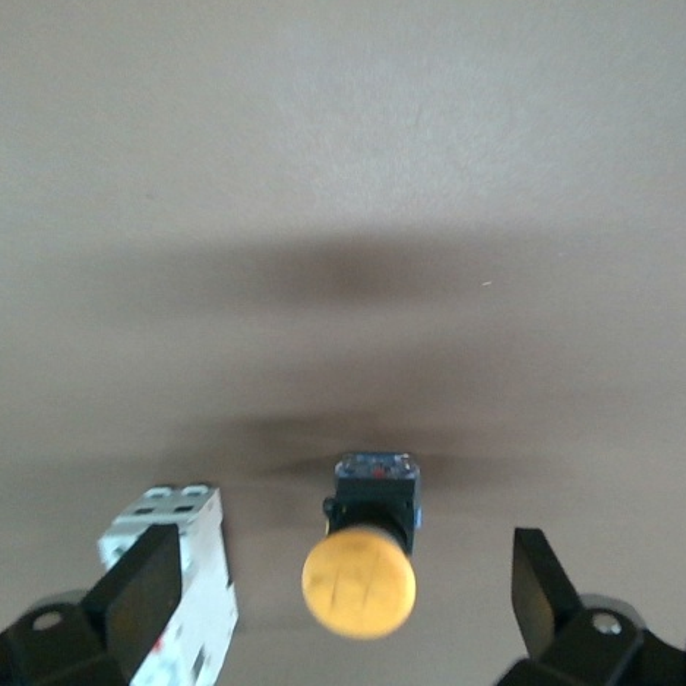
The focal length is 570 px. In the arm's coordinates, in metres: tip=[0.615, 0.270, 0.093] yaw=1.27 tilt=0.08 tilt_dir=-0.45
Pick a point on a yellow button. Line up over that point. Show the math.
Yellow button: at (359, 578)
Spot straight below the gripper: (366, 429)
Gap right in the image ≈ 0.000 m
Gap up in the image ≈ -0.024 m
Image right, in the arm's axes = (cos(yaw), sin(yaw)) = (cos(1.27), sin(1.27)) = (0.296, 0.955)
Image up, in the arm's axes = (-sin(yaw), cos(yaw)) = (-0.955, 0.296)
Move = gap right × image right + gap up × image up = 0.000 × (0.296, 0.955) + (-0.024) × (-0.955, 0.296) = (0.023, -0.007) m
Target = tip + move = (0.615, 0.270) + (0.023, -0.007) = (0.638, 0.263) m
Length of the move = √(0.023² + (-0.007)²) = 0.024 m
Already lined up (within 0.02 m)? 0.024 ≥ 0.02, so no
